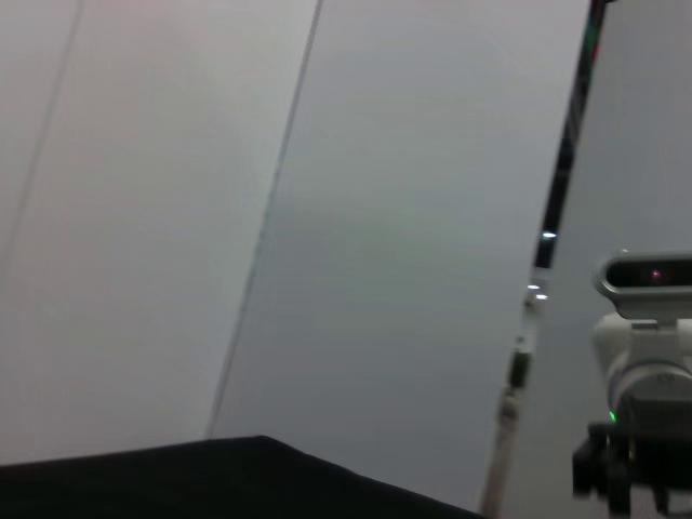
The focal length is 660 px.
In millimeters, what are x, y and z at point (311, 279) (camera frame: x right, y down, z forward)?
(-38, 24, 927)

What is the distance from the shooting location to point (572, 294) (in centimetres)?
139.5

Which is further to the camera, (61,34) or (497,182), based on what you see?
(497,182)

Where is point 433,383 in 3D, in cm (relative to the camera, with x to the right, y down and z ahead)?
(12.1, 15.6, 85.1)

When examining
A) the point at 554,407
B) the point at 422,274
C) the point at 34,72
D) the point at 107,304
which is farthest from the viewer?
the point at 554,407

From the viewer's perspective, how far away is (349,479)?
33.03 inches

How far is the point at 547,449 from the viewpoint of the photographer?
1.313 meters

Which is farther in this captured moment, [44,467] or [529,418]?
[529,418]

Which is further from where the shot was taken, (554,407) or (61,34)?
(554,407)

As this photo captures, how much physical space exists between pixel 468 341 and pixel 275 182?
1.193 ft

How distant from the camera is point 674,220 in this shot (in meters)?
1.344

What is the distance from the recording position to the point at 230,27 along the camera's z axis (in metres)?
0.852

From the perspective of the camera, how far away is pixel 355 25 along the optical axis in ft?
3.273

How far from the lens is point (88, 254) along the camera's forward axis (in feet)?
2.311

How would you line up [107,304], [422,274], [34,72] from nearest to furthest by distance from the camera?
[34,72], [107,304], [422,274]

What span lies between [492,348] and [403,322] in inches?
4.67

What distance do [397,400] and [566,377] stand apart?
2.032 feet

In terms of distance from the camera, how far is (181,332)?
2.752 ft

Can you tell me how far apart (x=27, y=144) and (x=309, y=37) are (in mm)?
504

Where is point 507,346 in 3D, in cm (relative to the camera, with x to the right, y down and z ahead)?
(21.4, 10.6, 83.8)

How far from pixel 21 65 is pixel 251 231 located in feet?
1.276

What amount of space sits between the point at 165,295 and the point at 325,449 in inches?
11.48

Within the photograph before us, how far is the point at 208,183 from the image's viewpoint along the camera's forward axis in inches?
33.44
